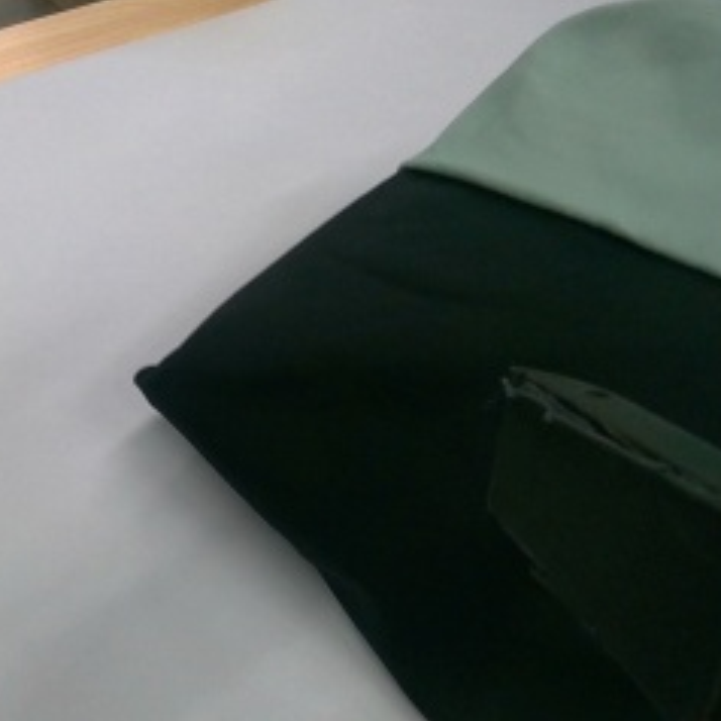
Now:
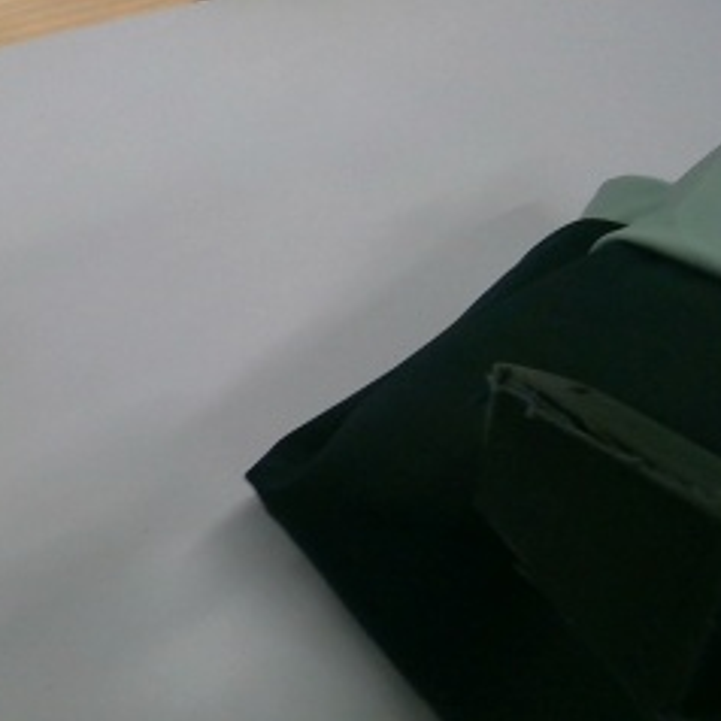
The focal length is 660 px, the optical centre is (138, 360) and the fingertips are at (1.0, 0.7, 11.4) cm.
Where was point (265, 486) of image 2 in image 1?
[147, 381]
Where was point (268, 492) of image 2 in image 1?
[149, 384]
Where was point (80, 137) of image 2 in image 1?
[21, 159]
